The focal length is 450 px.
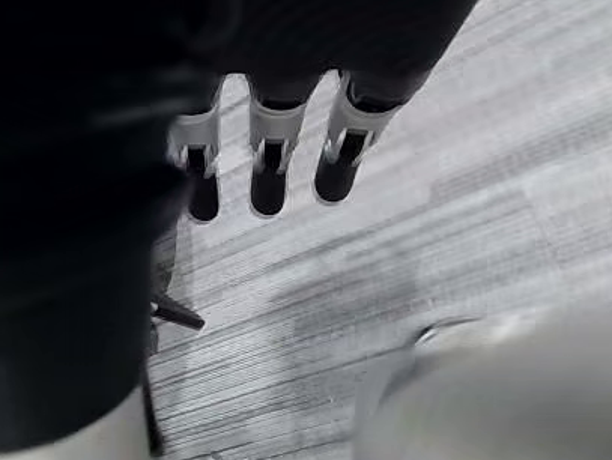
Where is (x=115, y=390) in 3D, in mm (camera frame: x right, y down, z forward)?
(-27, 23, 60)

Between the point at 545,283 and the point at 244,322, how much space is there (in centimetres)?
35.5

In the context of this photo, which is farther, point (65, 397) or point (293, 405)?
point (293, 405)

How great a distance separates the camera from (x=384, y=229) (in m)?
0.589

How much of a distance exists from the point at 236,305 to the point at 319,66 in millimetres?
571

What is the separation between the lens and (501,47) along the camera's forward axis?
0.606m

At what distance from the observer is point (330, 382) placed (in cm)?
56.8

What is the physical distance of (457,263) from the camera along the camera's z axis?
0.558 metres

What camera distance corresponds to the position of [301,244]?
61.5 cm

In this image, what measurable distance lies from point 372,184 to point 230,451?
1.302ft

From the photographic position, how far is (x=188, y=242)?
66.1 centimetres

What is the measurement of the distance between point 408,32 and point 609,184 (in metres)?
0.562

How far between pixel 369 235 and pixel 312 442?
0.268 meters

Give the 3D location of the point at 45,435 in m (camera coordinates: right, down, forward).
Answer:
(-0.034, 0.027, 0.053)

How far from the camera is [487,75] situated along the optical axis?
0.601 m

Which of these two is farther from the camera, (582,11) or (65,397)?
(582,11)

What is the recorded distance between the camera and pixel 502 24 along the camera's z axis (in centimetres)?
61.2

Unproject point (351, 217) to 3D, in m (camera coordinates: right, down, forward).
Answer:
(0.056, -0.016, 0.604)

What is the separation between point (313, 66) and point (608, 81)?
24.05 inches

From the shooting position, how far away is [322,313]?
58.8 centimetres

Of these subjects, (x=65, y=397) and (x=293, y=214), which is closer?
(x=65, y=397)
